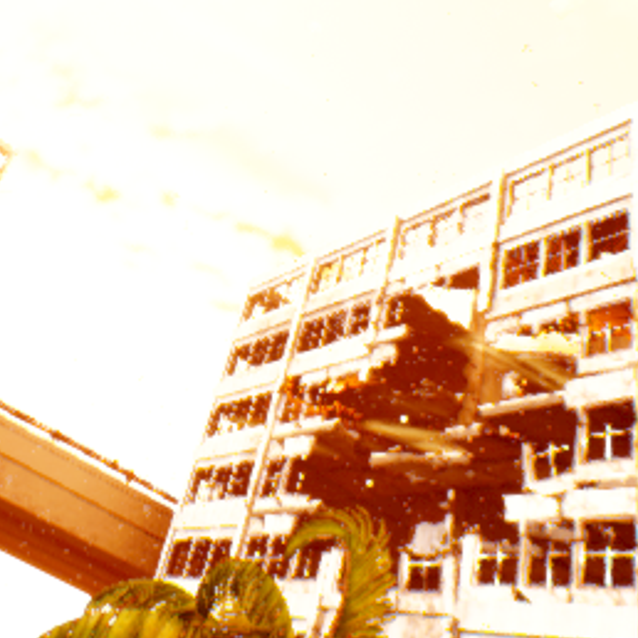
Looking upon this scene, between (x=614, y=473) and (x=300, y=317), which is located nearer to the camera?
(x=614, y=473)

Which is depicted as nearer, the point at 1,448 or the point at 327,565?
the point at 327,565

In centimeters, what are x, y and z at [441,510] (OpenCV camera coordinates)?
(409, 669, 3179)

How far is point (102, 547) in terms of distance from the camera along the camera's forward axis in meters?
35.0

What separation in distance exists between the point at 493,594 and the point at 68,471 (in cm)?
1943

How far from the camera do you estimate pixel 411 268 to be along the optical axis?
30.6 m

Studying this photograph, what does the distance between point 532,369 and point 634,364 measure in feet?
42.8

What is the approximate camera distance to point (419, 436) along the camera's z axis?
3565 cm

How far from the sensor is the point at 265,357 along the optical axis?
117 feet

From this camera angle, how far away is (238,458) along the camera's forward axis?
3317cm

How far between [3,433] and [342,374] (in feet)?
47.1

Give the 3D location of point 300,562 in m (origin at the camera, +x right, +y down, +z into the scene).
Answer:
(-1.08, 9.40, 33.81)

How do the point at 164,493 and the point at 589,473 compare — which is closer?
the point at 589,473

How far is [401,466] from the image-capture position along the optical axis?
93.4 feet

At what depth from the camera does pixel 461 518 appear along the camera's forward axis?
30.7m

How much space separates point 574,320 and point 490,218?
4554 mm

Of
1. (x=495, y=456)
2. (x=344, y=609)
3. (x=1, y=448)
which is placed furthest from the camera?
(x=1, y=448)

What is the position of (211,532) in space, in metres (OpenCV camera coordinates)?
(-4.40, 8.05, 32.00)

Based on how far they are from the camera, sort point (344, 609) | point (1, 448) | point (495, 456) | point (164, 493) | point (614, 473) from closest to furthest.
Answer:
point (344, 609)
point (614, 473)
point (495, 456)
point (1, 448)
point (164, 493)

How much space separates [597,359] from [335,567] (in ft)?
32.7

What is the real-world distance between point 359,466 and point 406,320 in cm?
614

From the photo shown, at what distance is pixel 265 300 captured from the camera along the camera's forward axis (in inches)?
1505

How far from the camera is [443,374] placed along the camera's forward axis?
115ft
